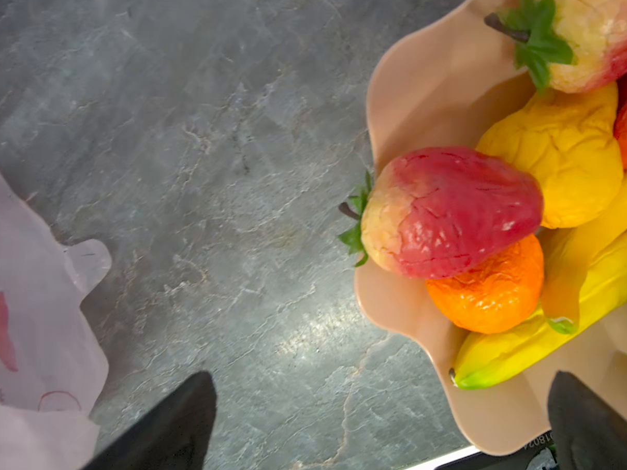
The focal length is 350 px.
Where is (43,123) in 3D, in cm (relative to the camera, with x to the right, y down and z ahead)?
(-18.2, -7.4, 27.5)

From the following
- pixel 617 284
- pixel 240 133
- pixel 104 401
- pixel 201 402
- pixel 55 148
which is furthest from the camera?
pixel 104 401

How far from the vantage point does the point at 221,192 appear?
0.829ft

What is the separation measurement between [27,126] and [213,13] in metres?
0.158

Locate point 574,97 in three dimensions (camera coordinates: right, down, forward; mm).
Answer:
(114, -56, 129)

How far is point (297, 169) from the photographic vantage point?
232 mm

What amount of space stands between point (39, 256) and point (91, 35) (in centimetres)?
16.1

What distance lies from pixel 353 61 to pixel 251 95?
68 mm

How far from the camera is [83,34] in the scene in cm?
24.6

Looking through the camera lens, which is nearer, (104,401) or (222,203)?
(222,203)

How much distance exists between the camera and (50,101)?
26.8cm

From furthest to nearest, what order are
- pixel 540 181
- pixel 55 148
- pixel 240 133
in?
pixel 55 148 > pixel 240 133 > pixel 540 181

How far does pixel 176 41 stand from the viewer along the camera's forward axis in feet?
0.754

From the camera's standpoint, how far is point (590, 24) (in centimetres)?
10.0

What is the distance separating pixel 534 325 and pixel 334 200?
13.4cm

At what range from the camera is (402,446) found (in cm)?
27.5

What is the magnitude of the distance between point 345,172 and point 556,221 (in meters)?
0.125

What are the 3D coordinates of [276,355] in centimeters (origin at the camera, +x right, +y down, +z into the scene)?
(-2.4, 8.3, 28.1)

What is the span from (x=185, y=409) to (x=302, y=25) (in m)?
0.191

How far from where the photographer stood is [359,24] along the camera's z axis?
0.636ft

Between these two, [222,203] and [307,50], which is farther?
[222,203]

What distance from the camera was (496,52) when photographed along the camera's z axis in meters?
0.149
